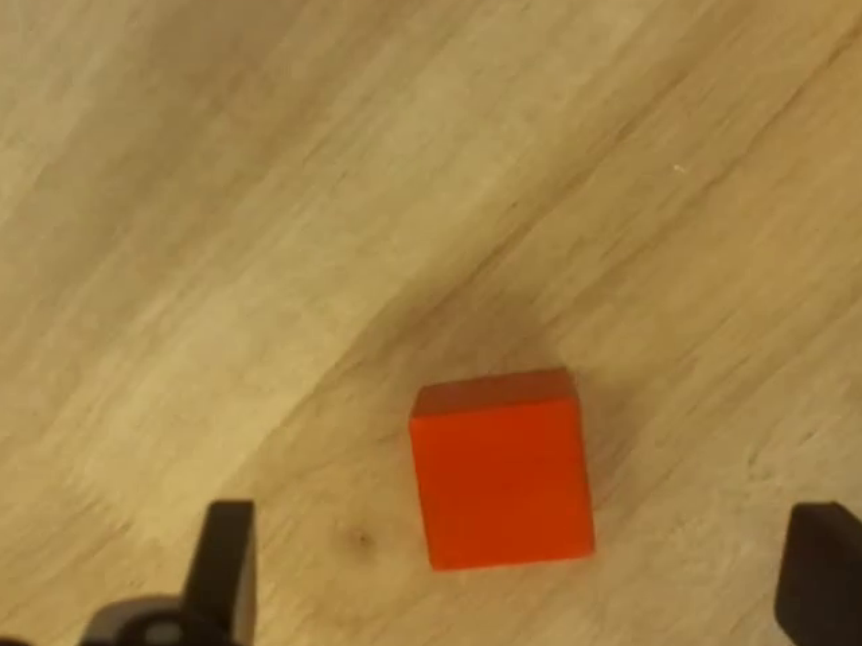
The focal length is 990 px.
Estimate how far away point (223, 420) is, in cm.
22.6
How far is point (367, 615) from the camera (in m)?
0.233
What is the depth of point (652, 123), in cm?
19.6
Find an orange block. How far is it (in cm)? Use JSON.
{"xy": [504, 486], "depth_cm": 18.6}
